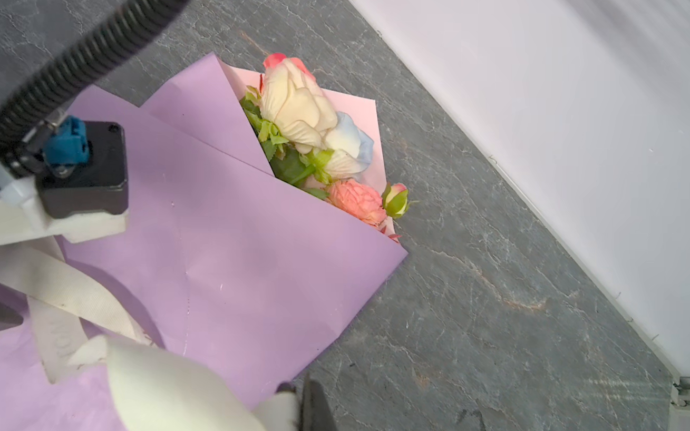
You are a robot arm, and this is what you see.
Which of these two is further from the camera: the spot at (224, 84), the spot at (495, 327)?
spot at (495, 327)
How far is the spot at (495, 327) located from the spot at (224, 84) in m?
0.381
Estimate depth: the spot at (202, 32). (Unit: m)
0.373
